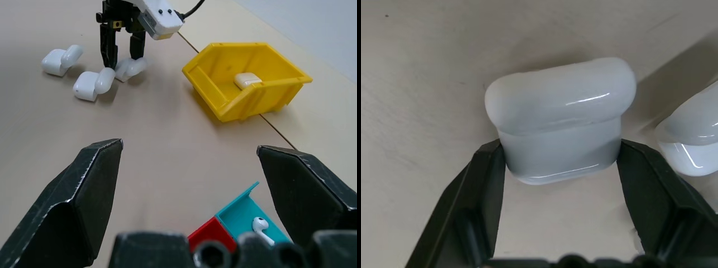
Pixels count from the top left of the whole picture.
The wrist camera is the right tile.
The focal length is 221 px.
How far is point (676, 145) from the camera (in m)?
0.090
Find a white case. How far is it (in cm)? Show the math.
Pixel: (559, 134)
Endpoints: (498, 134), (624, 112)
Apparent size = √((624 - 498)² + (134 - 112)²) = 128 px
Physical size ≈ 4.6 cm
Depth = focal length · physical size / apparent size = 221 · 4.6 / 128 = 7.9 cm
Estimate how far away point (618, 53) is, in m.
0.086
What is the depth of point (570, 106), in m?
0.071
